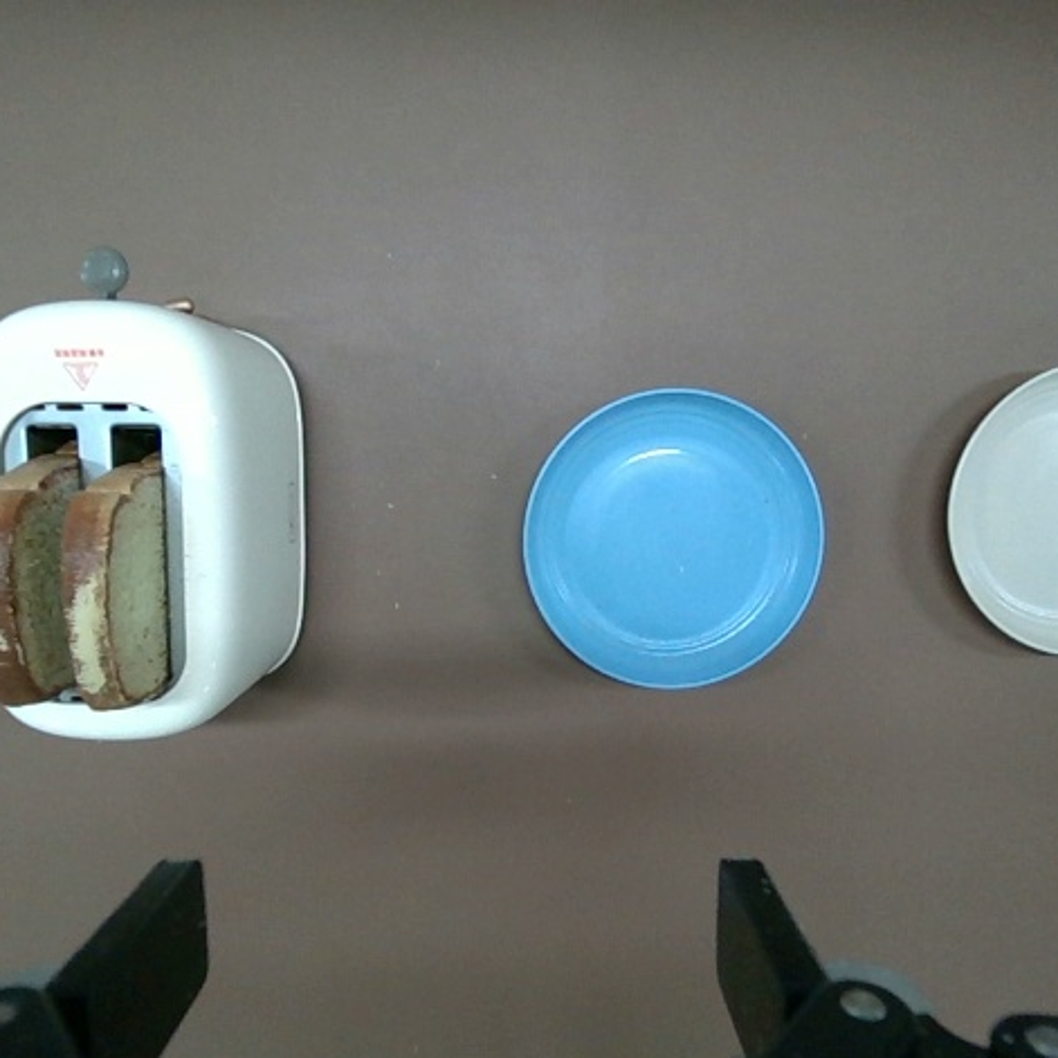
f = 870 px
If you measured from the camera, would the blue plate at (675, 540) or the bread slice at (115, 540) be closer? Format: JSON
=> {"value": "bread slice"}
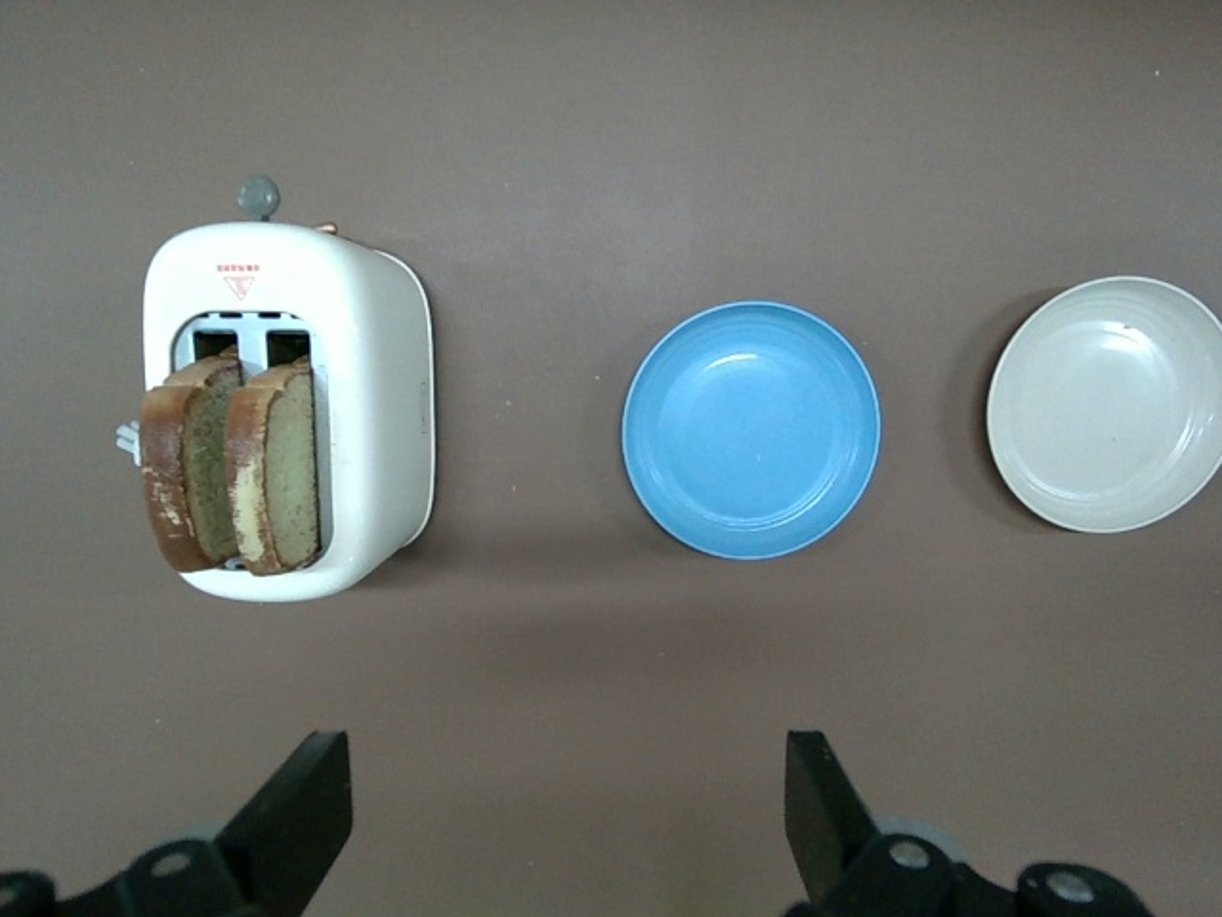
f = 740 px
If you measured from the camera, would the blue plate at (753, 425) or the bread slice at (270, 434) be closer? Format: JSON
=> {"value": "bread slice"}
